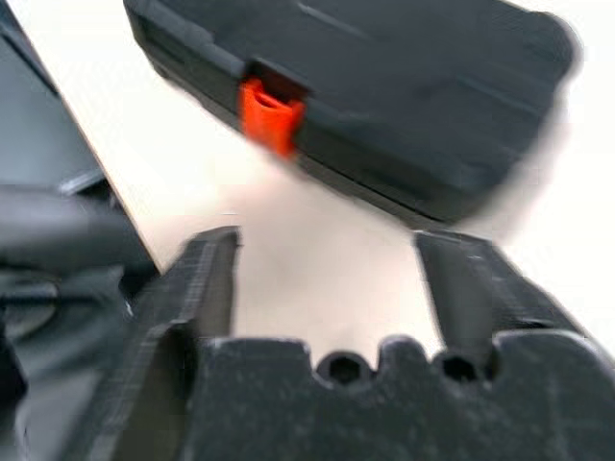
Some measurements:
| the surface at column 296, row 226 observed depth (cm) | 21.0 |
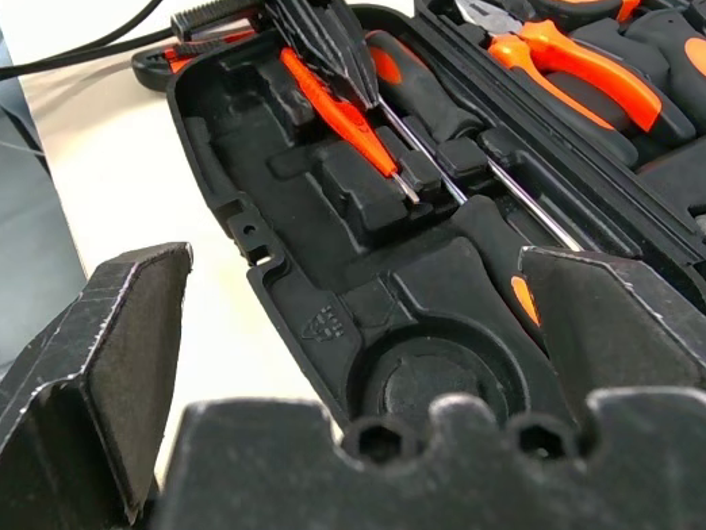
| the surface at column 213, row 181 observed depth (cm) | 22.8 |
